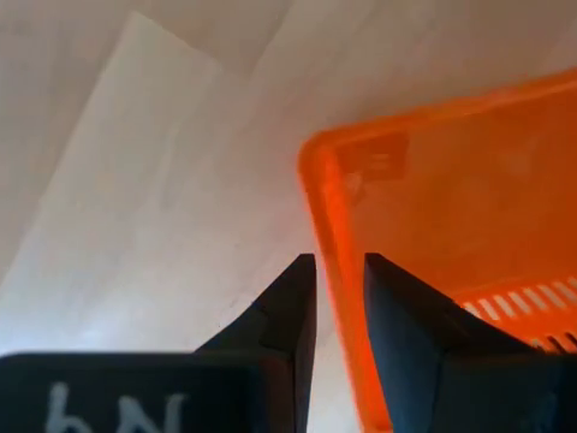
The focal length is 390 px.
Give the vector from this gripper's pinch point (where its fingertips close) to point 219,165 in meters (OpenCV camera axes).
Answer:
(-0.042, -0.039, 0.055)

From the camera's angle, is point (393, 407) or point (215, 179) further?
point (215, 179)

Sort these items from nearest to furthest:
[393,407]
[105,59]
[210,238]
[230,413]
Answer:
[230,413]
[393,407]
[105,59]
[210,238]

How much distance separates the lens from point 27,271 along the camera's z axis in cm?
17.6

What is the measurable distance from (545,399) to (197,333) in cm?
17.6

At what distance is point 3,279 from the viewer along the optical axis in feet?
0.578

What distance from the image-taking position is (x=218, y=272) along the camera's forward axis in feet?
0.598

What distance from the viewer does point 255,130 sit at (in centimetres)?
16.0

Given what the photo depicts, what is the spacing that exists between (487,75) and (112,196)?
6.53 inches

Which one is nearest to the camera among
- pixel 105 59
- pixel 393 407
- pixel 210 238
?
pixel 393 407

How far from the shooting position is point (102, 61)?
0.482 feet

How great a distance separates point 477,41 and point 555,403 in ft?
0.506

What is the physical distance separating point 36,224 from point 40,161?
2.8 centimetres

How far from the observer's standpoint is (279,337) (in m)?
0.063

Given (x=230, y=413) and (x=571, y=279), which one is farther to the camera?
(x=571, y=279)

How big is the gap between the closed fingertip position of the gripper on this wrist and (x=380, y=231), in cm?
6.8

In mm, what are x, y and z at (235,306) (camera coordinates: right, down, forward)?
(-26, 44, 190)

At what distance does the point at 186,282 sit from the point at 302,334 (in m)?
0.125

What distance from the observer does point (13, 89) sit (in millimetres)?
148

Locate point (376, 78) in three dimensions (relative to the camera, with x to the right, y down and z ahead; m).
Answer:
(0.036, -0.056, 0.155)

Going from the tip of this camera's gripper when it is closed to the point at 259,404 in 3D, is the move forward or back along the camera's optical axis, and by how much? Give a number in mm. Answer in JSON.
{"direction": "back", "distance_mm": 70}

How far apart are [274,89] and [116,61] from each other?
61 mm

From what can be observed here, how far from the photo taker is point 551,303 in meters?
0.175

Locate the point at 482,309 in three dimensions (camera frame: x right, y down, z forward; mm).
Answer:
(90, 43, 177)

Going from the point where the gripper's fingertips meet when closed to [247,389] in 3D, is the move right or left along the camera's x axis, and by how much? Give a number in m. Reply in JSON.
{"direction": "left", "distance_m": 0.016}

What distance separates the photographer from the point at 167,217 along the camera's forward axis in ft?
0.561

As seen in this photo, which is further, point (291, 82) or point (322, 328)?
point (322, 328)
